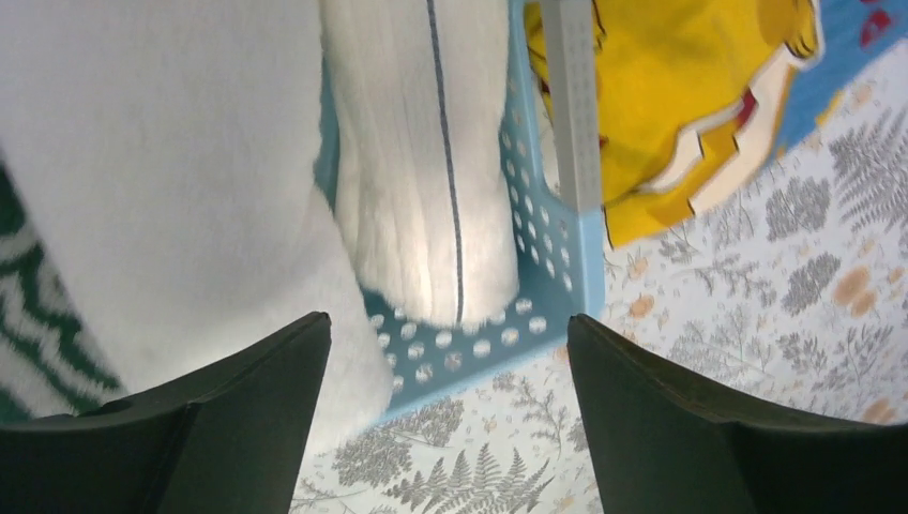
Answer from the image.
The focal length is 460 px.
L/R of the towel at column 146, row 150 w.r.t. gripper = Left
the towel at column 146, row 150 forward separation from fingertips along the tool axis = 22mm
